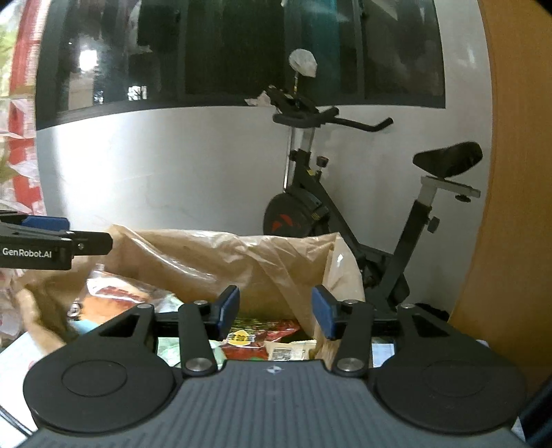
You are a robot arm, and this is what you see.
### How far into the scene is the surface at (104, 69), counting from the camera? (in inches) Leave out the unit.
34.8

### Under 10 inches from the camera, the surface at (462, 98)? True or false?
False.

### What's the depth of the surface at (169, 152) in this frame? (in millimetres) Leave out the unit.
1099

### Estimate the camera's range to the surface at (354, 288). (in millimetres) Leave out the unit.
168

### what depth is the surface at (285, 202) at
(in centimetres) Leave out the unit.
123.3

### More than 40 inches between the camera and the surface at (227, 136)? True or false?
True.

